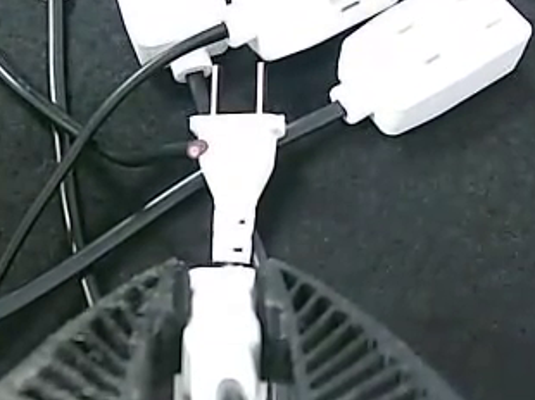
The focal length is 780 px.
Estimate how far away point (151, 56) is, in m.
0.223
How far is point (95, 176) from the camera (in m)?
0.219
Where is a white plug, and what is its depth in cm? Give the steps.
Position in the image: (442, 45)
Edges: (342, 105), (509, 5)
Apparent size = √((509 - 342)² + (105 - 5)²) = 195 px
True size ≈ 5.4 cm
Distance from the camera = focal length × true size / apparent size = 780 × 5.4 / 195 = 21.6 cm
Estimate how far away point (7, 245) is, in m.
0.211
